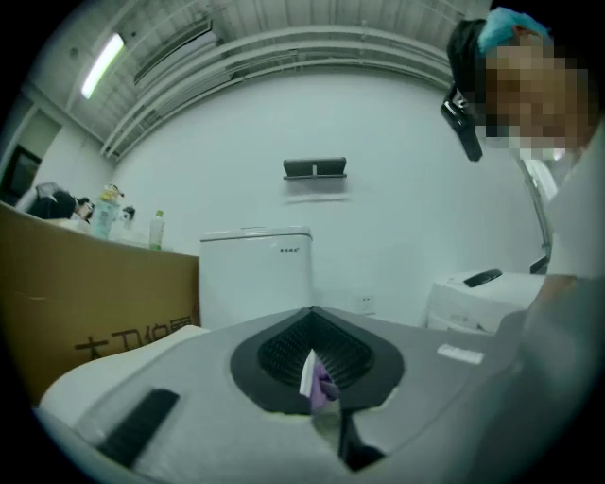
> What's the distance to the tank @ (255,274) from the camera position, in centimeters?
Depth: 35.5 cm.
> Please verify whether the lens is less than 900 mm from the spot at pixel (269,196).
Yes.
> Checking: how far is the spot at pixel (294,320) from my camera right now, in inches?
I'd estimate 3.5 in.
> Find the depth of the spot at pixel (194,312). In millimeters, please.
Roughly 365 mm from the viewpoint.
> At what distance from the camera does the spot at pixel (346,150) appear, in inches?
27.7 in from the camera.
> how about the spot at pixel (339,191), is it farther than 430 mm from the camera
Yes.
